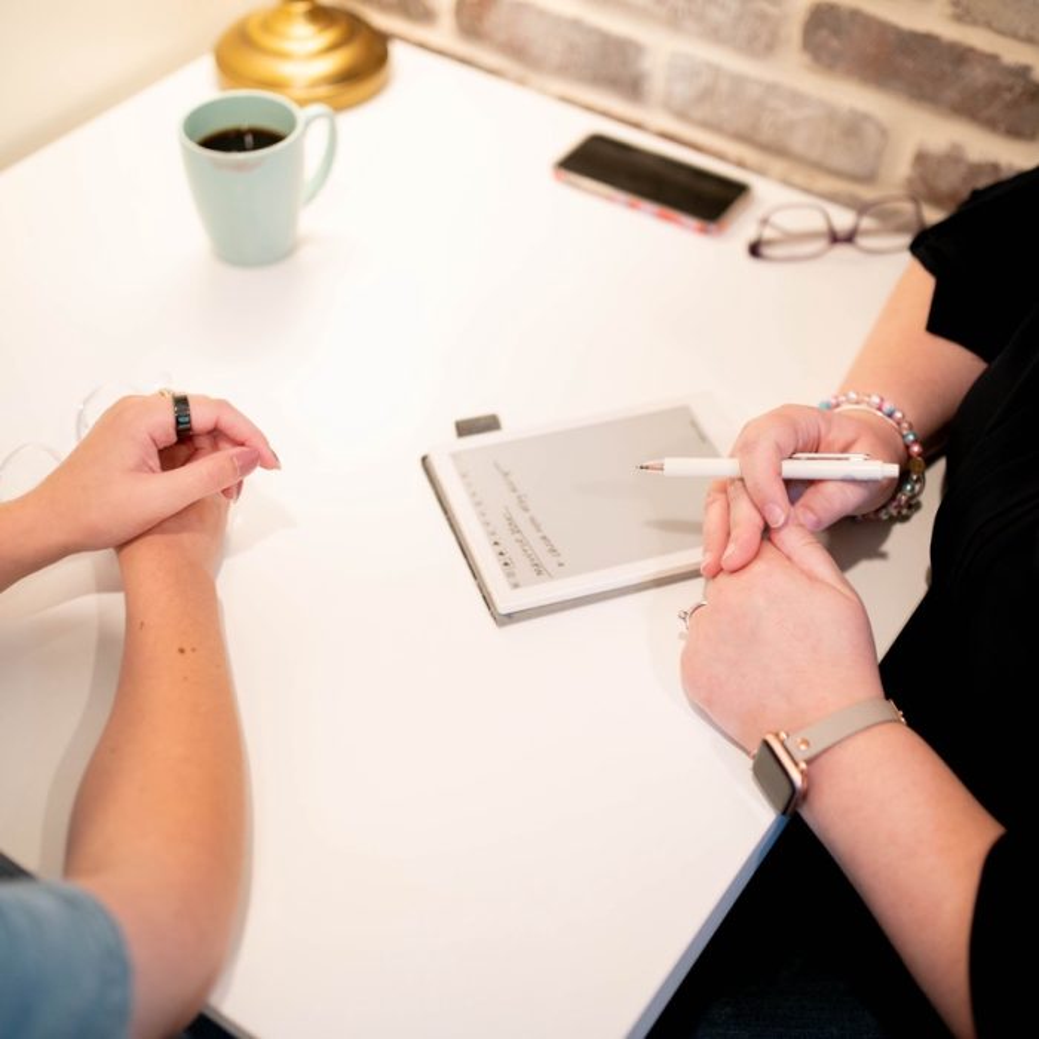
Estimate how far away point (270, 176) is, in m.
0.940
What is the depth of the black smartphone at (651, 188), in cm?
108.7
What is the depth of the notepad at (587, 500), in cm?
78.5
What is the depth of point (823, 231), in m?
1.059
